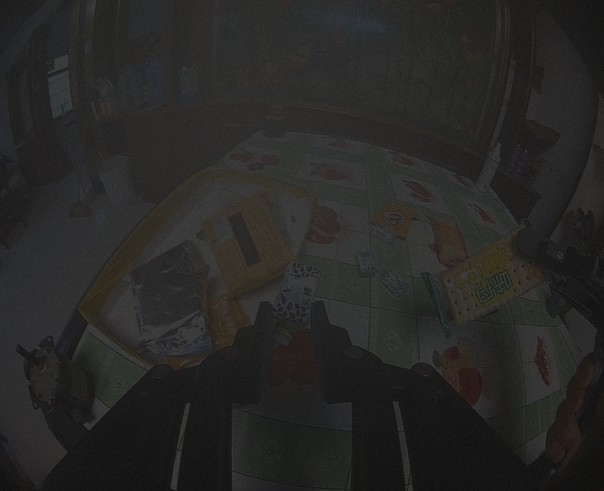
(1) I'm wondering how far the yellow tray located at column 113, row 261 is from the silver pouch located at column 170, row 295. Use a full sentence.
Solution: The distance from the silver pouch located at column 170, row 295 to the yellow tray located at column 113, row 261 is 0.10 metres.
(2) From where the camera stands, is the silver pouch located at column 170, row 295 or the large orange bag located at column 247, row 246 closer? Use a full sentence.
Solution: Between the silver pouch located at column 170, row 295 and the large orange bag located at column 247, row 246, the one closer to the camera is the silver pouch.
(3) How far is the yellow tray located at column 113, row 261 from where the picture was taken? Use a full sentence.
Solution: Measured from the camera, the yellow tray located at column 113, row 261 is 0.20 metres away.
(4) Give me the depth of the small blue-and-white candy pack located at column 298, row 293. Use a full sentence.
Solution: From the viewpoint of this photo, the small blue-and-white candy pack located at column 298, row 293 is 0.13 metres away.
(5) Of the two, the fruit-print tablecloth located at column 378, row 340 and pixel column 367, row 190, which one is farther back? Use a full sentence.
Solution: As for the fruit-print tablecloth located at column 378, row 340 and pixel column 367, row 190, the farther away is pixel column 367, row 190.
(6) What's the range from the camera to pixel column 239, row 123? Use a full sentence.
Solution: The distance between the lens and pixel column 239, row 123 is 1.25 metres.
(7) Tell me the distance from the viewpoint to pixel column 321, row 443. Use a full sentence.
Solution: The distance between the lens and pixel column 321, row 443 is 0.14 metres.
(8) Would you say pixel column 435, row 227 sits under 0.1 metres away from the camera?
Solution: no
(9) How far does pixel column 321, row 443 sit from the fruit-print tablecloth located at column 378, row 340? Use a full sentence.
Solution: The vector from the fruit-print tablecloth located at column 378, row 340 to pixel column 321, row 443 has a length of 0.12 metres.
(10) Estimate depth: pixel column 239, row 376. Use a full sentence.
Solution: The camera is separated from pixel column 239, row 376 by 0.07 metres.
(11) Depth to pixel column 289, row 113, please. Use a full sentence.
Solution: Looking through the camera, pixel column 289, row 113 is about 1.17 metres away.
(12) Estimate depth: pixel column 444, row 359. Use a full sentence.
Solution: Along the camera's viewing axis, pixel column 444, row 359 is 0.19 metres out.
